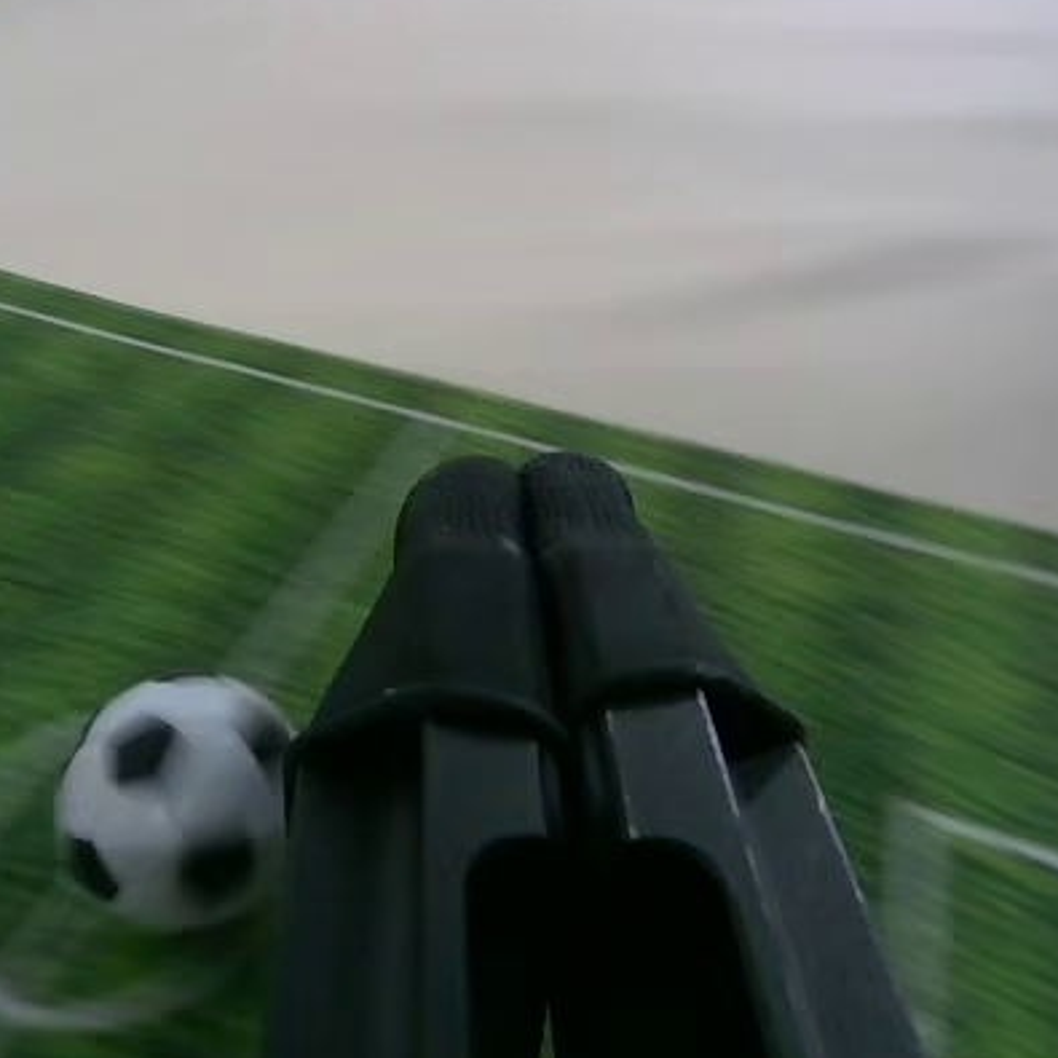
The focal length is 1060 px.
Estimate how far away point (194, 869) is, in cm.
9.7
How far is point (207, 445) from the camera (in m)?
0.175
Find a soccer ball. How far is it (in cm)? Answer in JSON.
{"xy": [172, 799], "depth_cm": 9.8}
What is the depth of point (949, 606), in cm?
14.6
